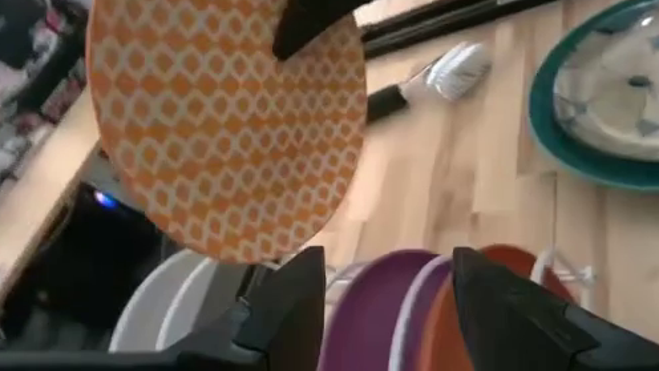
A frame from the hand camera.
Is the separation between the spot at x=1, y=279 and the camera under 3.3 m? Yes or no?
yes
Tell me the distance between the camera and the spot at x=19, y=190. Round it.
1.9 m
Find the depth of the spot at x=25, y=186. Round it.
1.9 m
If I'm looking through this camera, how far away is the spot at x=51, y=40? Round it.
2.5 m
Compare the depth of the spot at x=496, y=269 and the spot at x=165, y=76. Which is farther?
the spot at x=165, y=76
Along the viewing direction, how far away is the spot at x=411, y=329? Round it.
0.2 m
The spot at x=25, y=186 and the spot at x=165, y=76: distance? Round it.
2.1 m
